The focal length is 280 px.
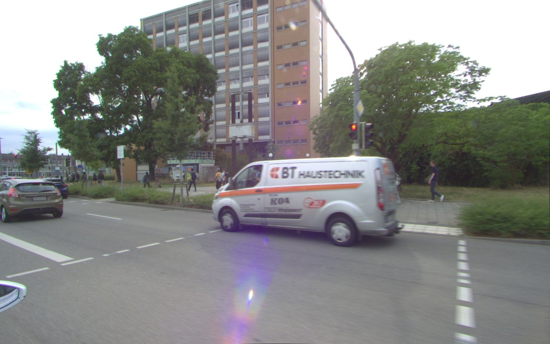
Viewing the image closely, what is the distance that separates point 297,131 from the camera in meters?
54.5

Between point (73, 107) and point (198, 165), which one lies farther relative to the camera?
point (73, 107)

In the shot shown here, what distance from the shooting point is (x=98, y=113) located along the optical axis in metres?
36.5

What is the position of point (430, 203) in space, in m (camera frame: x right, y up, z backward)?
(6.97, -1.13, -12.60)

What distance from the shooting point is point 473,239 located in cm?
700

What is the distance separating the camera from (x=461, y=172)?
21.9 meters

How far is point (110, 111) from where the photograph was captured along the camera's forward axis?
3360cm

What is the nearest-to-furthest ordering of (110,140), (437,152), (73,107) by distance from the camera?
(437,152)
(110,140)
(73,107)

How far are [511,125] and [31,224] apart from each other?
19742mm

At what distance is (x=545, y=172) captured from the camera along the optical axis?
821 inches

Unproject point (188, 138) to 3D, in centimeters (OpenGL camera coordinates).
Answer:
(-432, 185, -1389)

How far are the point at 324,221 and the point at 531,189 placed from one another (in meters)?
18.6

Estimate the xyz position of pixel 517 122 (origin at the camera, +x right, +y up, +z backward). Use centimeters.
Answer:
(1075, 234, -1250)

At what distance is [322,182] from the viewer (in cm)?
651

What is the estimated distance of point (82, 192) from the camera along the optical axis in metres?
20.8

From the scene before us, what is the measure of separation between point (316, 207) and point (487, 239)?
14.1 ft

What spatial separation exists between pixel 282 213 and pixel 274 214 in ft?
0.80

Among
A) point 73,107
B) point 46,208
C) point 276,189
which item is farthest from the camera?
point 73,107

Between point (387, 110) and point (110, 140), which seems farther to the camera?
point (110, 140)

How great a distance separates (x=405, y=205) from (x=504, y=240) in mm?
2763

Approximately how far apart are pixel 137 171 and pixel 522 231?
58.3 metres

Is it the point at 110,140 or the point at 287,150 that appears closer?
the point at 110,140

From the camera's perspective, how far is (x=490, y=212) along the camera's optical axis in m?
7.16
